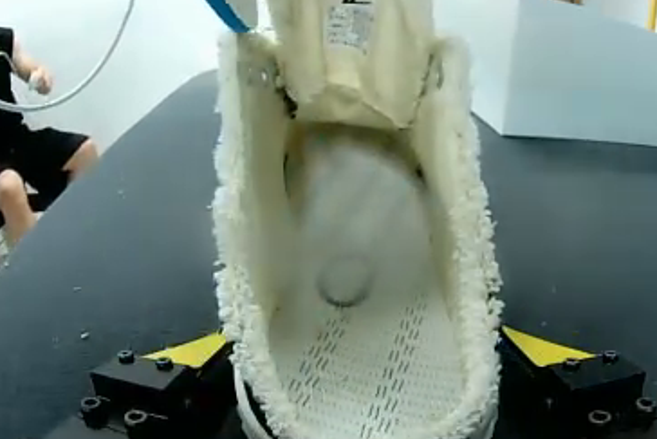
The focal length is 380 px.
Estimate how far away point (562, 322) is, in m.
0.143
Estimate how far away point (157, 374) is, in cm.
6.9
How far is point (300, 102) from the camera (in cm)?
16.6
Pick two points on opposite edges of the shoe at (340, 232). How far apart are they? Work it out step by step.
Physical size ≈ 7.2 cm
Edge pixels: (216, 239), (492, 225)
Size in the image = sqrt((492 - 216)^2 + (239 - 225)^2) = 276 px
